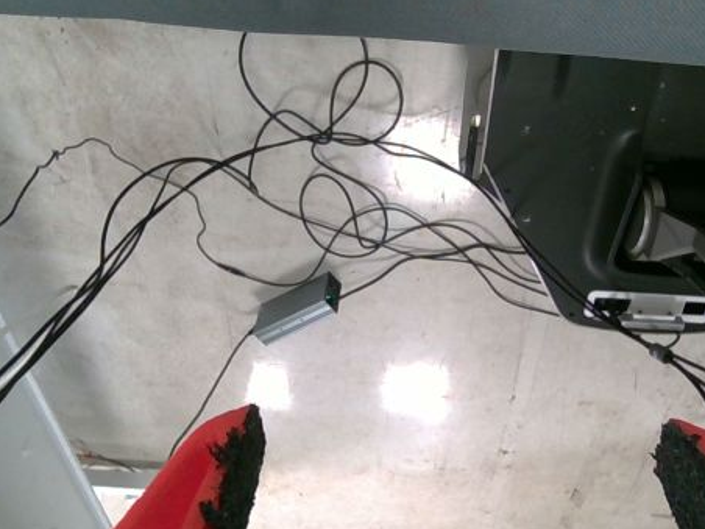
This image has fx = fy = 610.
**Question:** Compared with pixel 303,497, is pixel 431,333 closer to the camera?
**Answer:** yep

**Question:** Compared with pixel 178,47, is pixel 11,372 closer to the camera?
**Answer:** yep

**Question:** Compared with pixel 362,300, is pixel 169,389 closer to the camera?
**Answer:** nope

